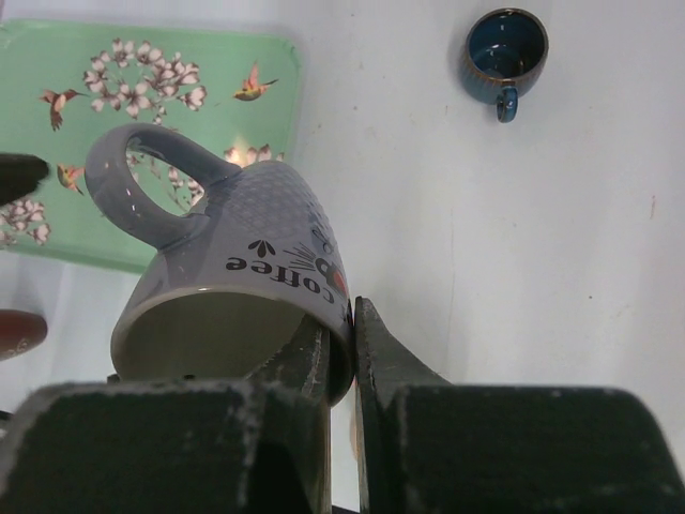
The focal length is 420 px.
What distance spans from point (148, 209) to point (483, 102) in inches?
17.03

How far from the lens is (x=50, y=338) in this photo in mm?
539

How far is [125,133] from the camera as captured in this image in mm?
114

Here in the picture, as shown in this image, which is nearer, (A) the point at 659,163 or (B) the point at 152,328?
(B) the point at 152,328

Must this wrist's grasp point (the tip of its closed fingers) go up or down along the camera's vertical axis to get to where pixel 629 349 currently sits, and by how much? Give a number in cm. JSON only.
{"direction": "down", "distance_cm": 7.7}

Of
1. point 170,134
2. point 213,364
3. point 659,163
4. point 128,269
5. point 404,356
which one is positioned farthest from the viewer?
point 128,269

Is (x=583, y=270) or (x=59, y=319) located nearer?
(x=583, y=270)

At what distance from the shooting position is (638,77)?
442 millimetres

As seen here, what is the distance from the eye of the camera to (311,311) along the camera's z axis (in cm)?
10.9

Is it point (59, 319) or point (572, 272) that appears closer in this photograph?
point (572, 272)

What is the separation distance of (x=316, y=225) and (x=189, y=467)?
4.59 inches

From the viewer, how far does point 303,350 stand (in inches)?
3.78

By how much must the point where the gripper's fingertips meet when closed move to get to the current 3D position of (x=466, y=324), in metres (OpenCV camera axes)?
(0.131, 0.055, 0.308)

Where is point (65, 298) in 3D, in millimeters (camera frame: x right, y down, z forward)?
(-366, 50, 538)

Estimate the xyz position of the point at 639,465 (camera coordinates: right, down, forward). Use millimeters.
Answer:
(21, 15, 30)

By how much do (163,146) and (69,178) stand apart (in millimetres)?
519

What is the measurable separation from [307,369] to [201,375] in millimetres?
78

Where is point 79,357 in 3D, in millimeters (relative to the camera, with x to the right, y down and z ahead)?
(-343, 125, 531)

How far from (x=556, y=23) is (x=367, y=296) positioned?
369 millimetres

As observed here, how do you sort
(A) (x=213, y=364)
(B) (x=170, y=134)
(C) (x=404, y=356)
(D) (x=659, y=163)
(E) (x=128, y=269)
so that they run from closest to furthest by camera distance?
(C) (x=404, y=356) → (B) (x=170, y=134) → (A) (x=213, y=364) → (D) (x=659, y=163) → (E) (x=128, y=269)

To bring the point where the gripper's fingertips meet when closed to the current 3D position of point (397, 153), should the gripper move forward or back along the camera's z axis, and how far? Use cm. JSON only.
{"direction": "forward", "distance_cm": 33.0}

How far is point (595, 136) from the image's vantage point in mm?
446

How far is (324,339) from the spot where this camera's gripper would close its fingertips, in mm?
44

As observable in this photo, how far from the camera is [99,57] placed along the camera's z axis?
544mm

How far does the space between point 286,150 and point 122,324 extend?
0.414 metres

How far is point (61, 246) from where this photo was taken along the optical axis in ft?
1.768

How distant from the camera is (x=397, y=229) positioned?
1.558ft
